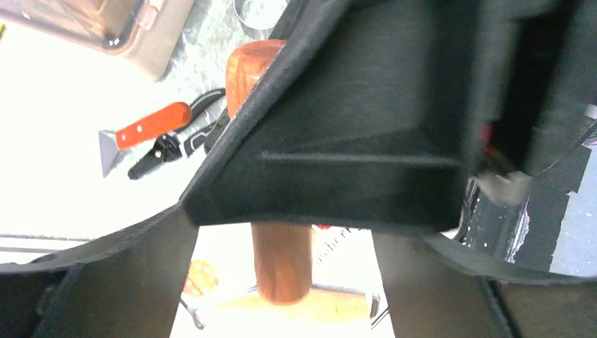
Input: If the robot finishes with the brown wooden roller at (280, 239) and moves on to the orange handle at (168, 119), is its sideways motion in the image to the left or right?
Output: left
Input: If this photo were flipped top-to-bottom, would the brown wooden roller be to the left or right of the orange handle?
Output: right
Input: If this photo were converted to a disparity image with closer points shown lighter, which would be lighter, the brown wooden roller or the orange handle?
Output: the brown wooden roller
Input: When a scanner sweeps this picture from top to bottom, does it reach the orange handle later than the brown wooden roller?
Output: no
